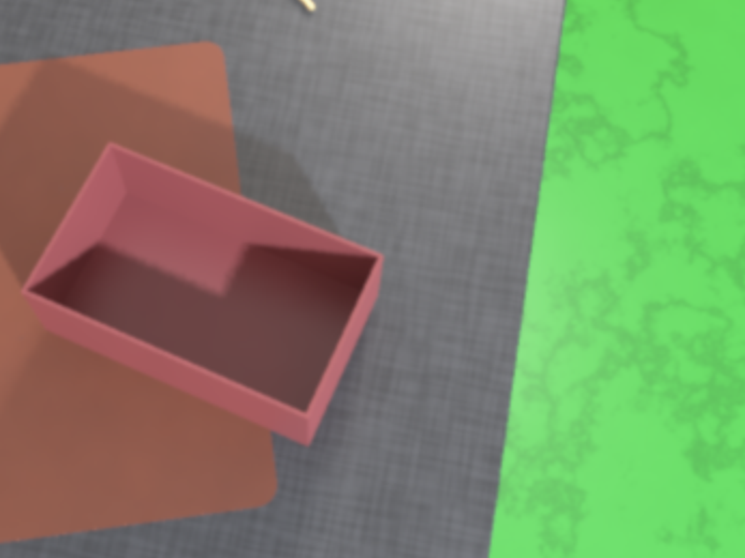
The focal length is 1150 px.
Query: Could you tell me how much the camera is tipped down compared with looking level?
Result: 68 degrees.
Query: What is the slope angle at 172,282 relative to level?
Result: 0 degrees.
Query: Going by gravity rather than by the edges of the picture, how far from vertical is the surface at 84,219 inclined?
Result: 0 degrees.
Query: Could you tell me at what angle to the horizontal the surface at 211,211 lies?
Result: 90 degrees.
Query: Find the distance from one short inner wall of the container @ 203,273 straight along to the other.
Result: 0.137 meters.
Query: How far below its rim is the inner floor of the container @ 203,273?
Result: 0.050 meters.
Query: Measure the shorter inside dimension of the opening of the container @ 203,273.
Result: 0.080 meters.
